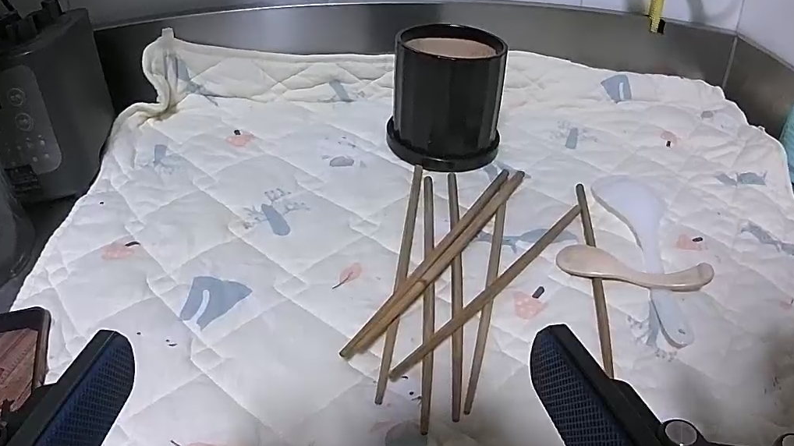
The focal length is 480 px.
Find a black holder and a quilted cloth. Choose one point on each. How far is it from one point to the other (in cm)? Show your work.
Black holder: at (447, 98), depth ≈ 39.8 cm
Quilted cloth: at (252, 196), depth ≈ 41.2 cm
Offset in the image plane ≈ 18.6 cm
Depth offset = 41.2 - 39.8 = 1.4 cm
Total distance = sqrt(offset in the image plane^2 + depth offset^2) = sqrt(18.6^2 + 1.4^2) = 18.7 cm
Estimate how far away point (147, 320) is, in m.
0.300
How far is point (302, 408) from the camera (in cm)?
24.9
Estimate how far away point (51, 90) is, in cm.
37.3
